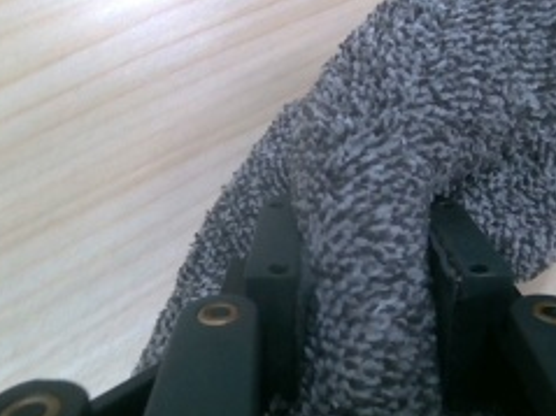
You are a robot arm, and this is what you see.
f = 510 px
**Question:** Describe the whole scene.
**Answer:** A dark gripper reaches in from the bottom of the view, with a fluffy, mottled grey cloth bunched between its two fingers. The cloth spreads up towards the top right over a pale, wood-grained surface. The picture is slightly blurry, and the top left is brightly lit.

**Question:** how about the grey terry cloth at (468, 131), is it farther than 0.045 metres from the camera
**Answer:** yes

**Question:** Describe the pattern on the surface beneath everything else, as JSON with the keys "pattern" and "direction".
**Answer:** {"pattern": "wood grain streaks", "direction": "diagonal"}

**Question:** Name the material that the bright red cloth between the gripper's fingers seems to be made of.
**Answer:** The cloth is grey rather than bright red, and it looks like a fluffy terry or microfibre fabric.

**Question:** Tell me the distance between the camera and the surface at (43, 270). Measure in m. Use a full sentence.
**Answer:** By my estimate, the surface at (43, 270) is 0.129 metres from the camera.

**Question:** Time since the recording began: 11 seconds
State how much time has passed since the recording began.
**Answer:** 11 seconds

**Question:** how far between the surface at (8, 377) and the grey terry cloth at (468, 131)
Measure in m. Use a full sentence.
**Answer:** The Euclidean distance from the surface at (8, 377) to the grey terry cloth at (468, 131) measures 0.112 metres.

